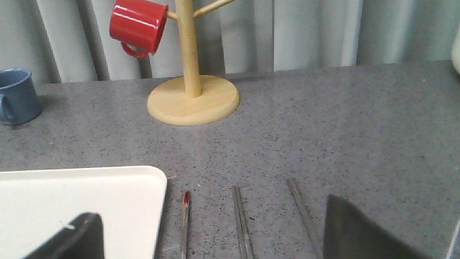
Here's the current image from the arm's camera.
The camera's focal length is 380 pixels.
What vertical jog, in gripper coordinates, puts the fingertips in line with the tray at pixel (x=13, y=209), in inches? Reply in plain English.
For the arm to point straight at the tray at pixel (x=13, y=209), its up/down shift in the gripper frame is 6.3 inches down.

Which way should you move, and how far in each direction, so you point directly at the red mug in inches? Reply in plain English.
4.0 inches to the left and 1.2 inches up, then it's aligned.

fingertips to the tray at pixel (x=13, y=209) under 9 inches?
no

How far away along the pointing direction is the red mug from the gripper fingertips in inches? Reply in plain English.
The red mug is 17.1 inches ahead.

